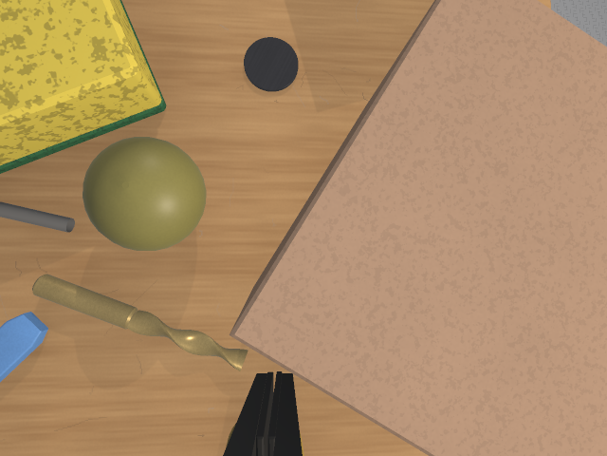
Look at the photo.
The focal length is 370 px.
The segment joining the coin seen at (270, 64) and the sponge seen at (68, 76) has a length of 3 in.
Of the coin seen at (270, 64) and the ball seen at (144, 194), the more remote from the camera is the coin.
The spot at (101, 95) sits 5 in from the camera.
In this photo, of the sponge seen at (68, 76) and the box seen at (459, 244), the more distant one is the sponge.
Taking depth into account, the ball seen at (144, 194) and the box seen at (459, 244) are 4 in apart.
